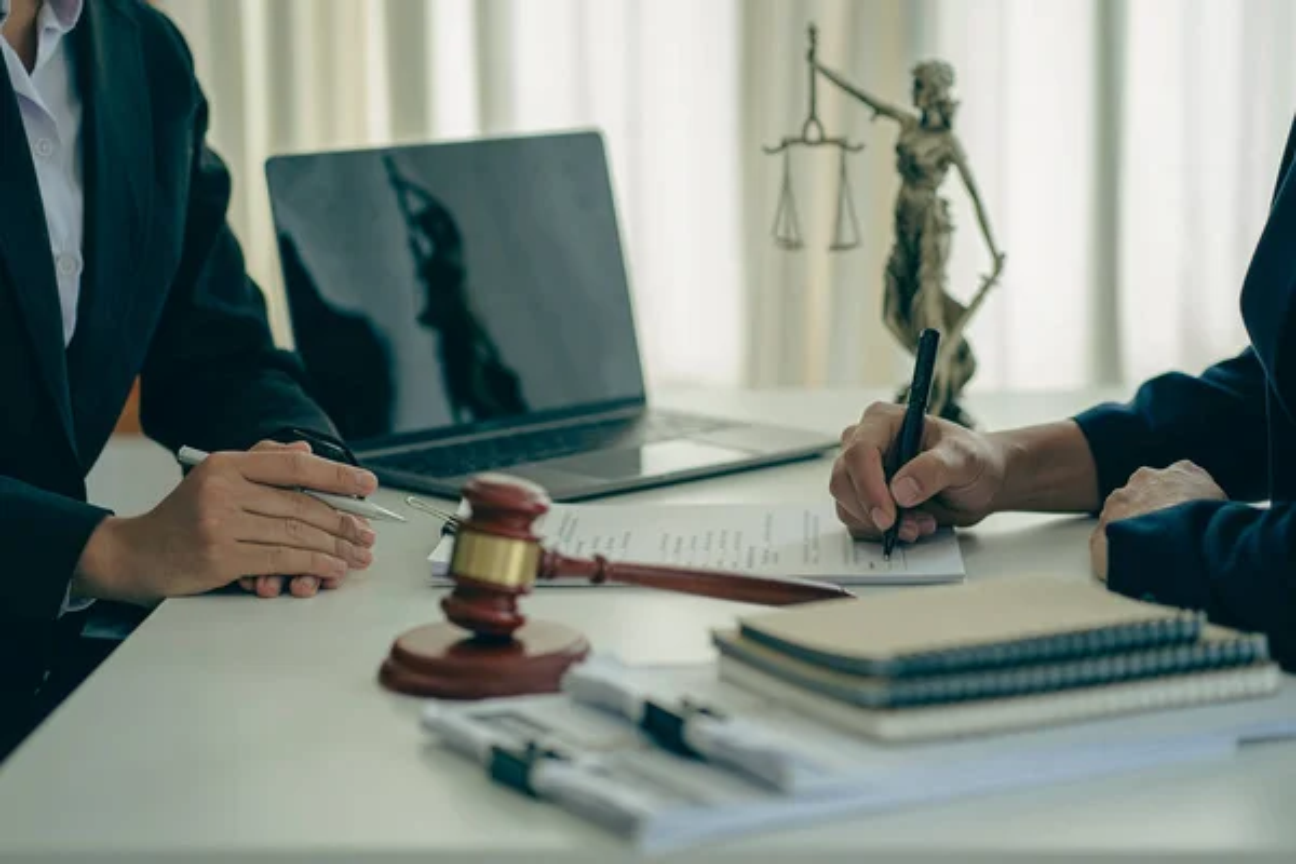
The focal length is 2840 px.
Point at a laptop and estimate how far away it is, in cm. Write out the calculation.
Position in the image: (487, 322)
Edge pixels: (266, 171), (785, 461)
Size in the image = sqrt((785 - 266)**2 + (461 - 171)**2) = 595 px
Actual size ~ 43.2 cm
Distance = focal length * actual size / size in the image = 2840 * 43.2 / 595 = 206.2 cm
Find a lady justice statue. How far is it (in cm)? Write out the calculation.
Position in the image: (923, 221)
Edge pixels: (811, 27), (966, 424)
Size in the image = sqrt((966 - 811)**2 + (424 - 27)**2) = 426 px
Actual size ~ 30.2 cm
Distance = focal length * actual size / size in the image = 2840 * 30.2 / 426 = 201.3 cm
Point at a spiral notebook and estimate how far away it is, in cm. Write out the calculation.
Position in the image: (999, 679)
Edge pixels: (731, 662), (1266, 657)
Size in the image = sqrt((1266 - 731)**2 + (662 - 657)**2) = 535 px
Actual size ~ 24.5 cm
Distance = focal length * actual size / size in the image = 2840 * 24.5 / 535 = 130.1 cm
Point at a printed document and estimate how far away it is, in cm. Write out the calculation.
Position in the image: (741, 541)
Edge pixels: (448, 536), (962, 558)
Size in the image = sqrt((962 - 448)**2 + (558 - 536)**2) = 514 px
Actual size ~ 30.2 cm
Distance = focal length * actual size / size in the image = 2840 * 30.2 / 514 = 166.9 cm
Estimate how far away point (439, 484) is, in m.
1.846
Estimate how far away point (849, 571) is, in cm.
160.5
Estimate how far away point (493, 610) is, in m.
1.391
